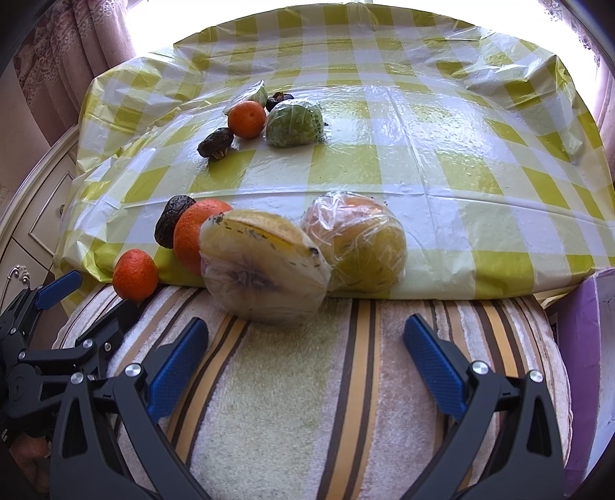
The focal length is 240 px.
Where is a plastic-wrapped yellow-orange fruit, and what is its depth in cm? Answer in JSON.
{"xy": [359, 237], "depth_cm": 10.6}
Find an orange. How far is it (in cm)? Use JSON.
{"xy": [135, 273], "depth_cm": 12.6}
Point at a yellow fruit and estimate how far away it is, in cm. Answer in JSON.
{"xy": [265, 271], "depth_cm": 9.4}
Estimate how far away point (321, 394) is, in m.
0.08
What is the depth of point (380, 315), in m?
0.11
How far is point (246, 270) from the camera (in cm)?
9.6
